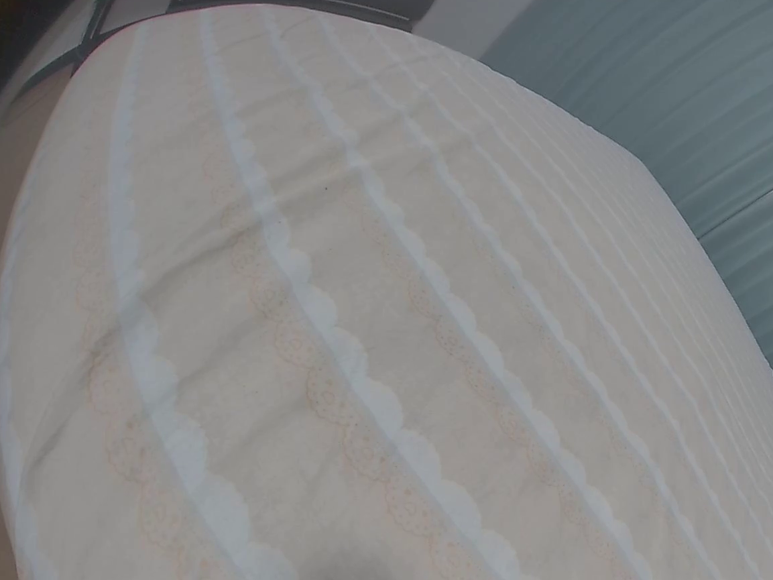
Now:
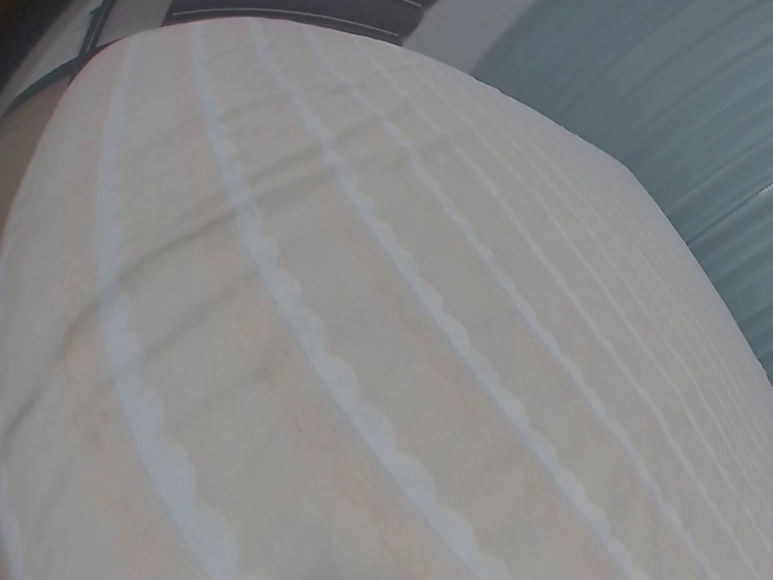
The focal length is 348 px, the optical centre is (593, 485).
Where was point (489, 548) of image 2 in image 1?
[527, 568]
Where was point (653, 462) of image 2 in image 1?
[670, 475]
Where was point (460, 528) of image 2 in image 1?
[501, 550]
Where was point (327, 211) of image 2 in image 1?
[356, 220]
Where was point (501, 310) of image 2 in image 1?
[531, 325]
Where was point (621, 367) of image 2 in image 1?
[641, 378]
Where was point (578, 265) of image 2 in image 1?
[599, 273]
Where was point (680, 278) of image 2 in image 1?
[693, 279]
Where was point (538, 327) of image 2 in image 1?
[565, 342]
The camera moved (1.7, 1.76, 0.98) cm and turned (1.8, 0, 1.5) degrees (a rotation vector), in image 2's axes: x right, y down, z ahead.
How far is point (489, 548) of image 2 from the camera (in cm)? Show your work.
In image 1: (527, 568)
Lens distortion: small
Without the rotation = (527, 568) rotated by (-1.8, 0, -1.5) degrees = (529, 581)
Parallax in x = 529 − 489 = 40 px
Pixels from centre = 529 − 593 = -64 px
Depth = (focal length × move right − pixels from centre × move ahead) / parallax = (348 × 1.7 − (-64) × 0.98) / 40 = (591.6 − (-62.72)) / 40 = 654.32 / 40 = 16.4 cm
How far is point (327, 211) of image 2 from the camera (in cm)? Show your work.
In image 1: (356, 220)
Lens distortion: too large to triangulate
Depth by eye ≈ 13.7 cm
